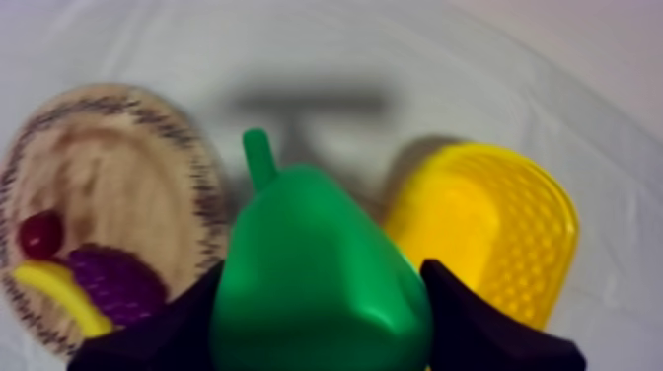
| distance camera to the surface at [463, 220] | 390 millimetres |
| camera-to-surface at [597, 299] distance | 425 millimetres |
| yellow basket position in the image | [518, 237] |
